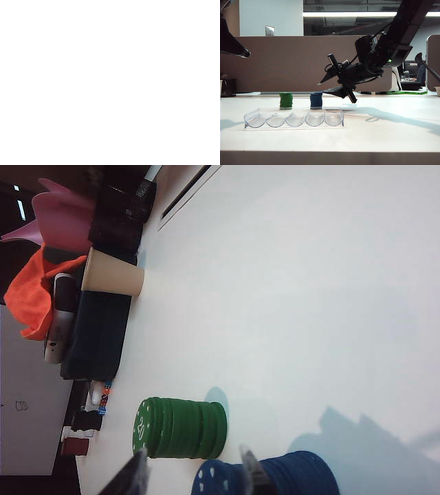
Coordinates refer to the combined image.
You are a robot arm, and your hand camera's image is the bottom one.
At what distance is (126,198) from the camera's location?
2.009 ft

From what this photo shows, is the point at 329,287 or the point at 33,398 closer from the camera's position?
the point at 329,287

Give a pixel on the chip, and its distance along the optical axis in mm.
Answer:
[213,482], 119 mm

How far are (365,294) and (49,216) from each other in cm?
70.4

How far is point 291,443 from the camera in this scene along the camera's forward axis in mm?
159

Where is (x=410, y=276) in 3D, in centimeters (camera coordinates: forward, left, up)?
(12.2, -7.2, 2.0)

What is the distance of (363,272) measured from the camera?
0.141 m

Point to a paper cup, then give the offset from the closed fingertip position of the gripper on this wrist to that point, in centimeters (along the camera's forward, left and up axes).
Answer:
(113, 276), offset (42.9, 17.5, 12.6)

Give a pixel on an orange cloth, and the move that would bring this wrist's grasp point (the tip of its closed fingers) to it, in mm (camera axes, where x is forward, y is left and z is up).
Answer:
(34, 302), offset (508, 354, 87)

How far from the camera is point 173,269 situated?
40.6cm

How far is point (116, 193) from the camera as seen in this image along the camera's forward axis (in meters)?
0.611

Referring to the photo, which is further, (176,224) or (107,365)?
(107,365)

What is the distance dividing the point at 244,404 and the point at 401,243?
12.8 centimetres

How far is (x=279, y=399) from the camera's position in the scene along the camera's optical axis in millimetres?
175

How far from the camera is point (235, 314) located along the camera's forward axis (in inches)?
9.34

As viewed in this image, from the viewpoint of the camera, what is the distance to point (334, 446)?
136mm

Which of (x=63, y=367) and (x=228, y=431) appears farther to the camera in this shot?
(x=63, y=367)

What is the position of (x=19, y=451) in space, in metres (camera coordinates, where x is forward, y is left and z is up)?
(2.011, 1.314, -0.791)

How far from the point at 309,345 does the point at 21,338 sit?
2.344m

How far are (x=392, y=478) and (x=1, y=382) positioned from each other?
94.83 inches
